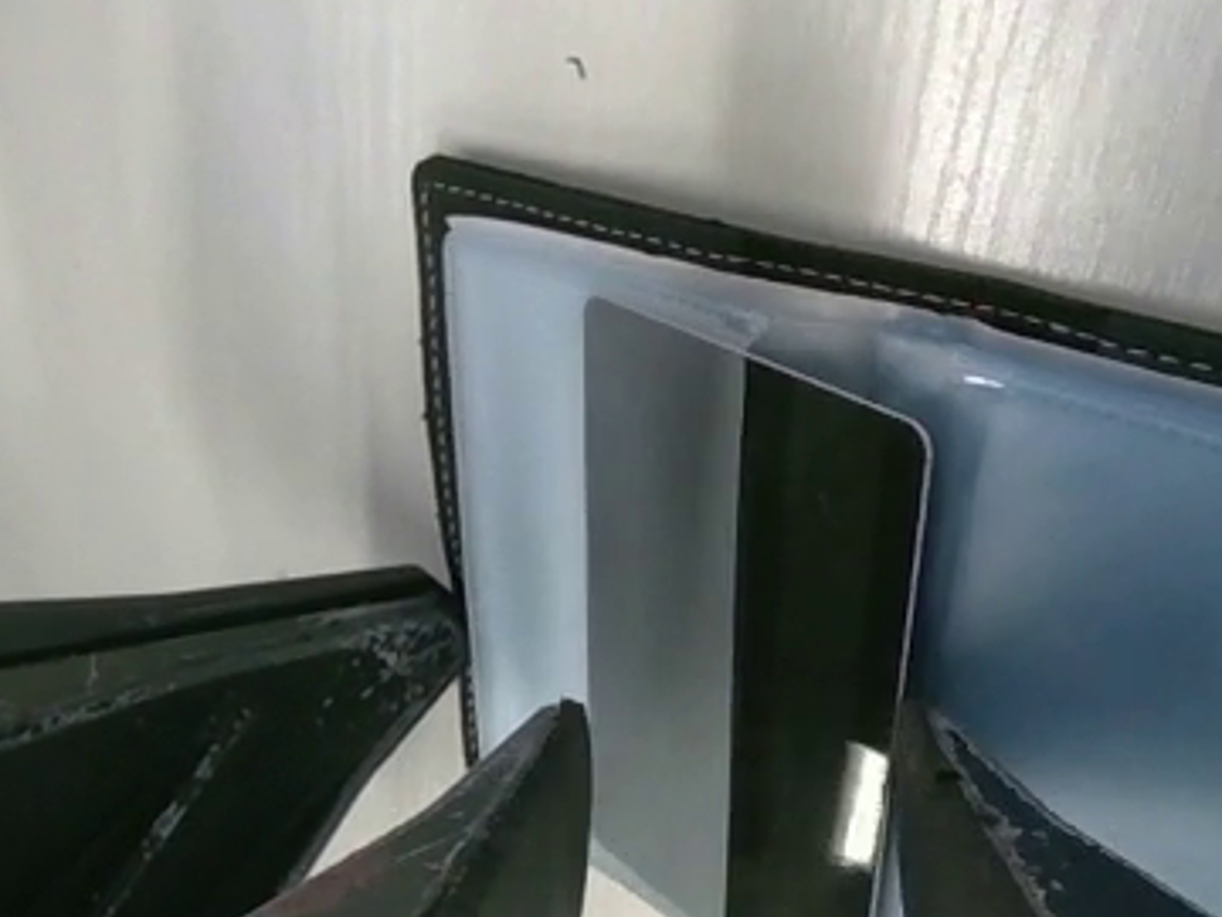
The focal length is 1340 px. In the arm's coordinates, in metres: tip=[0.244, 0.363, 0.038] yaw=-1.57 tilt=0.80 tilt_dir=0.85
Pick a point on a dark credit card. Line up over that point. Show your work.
Dark credit card: at (745, 609)
Where the gripper would land: (823, 682)
Gap right in the image ≈ -0.012 m
Gap up in the image ≈ 0.007 m
Image right, in the arm's axes = (cos(yaw), sin(yaw)) = (cos(-1.57), sin(-1.57)) = (0.001, -1.000)
Image up, in the arm's axes = (-sin(yaw), cos(yaw)) = (1.000, 0.001)
Move = gap right * image right + gap up * image up = -0.012 * (0.001, -1.000) + 0.007 * (1.000, 0.001) = (0.007, 0.012) m
New position = tip + move = (0.244, 0.363) + (0.007, 0.012) = (0.251, 0.375) m
Distance to move = sqrt(0.007^2 + 0.012^2) = 0.014 m
Lined up already (within 0.02 m)? 0.014 < 0.02, so yes
